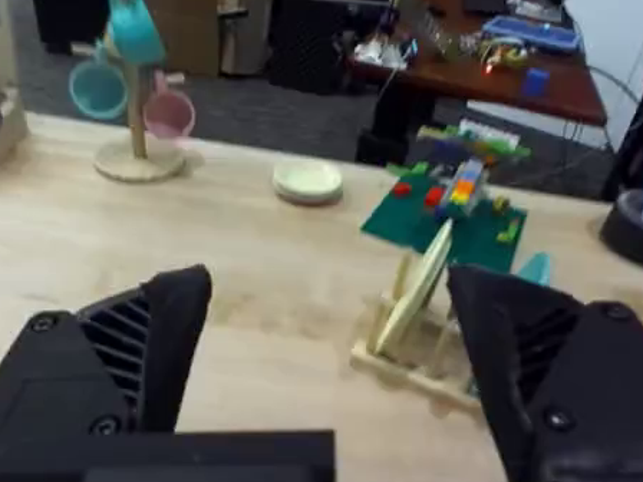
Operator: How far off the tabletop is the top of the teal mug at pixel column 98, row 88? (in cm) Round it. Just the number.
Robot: 13
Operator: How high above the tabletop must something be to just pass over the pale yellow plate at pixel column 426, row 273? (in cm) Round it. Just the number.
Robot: 12
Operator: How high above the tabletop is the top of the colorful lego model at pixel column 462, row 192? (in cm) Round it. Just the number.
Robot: 8
